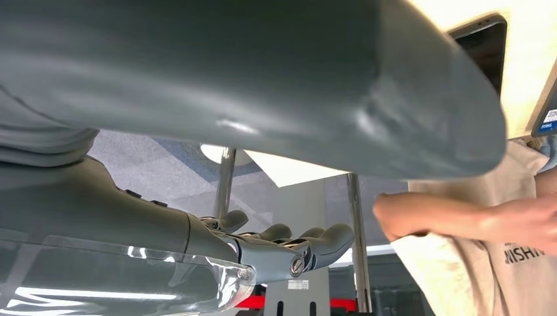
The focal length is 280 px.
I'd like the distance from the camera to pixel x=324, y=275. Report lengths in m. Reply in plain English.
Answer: The distance from the camera to pixel x=324, y=275 is 0.86 meters.
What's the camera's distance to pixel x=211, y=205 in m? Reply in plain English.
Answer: The distance from the camera to pixel x=211, y=205 comes out to 2.30 meters.
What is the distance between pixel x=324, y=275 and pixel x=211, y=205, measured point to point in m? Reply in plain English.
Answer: The real-world distance between pixel x=324, y=275 and pixel x=211, y=205 is approximately 1.59 meters.
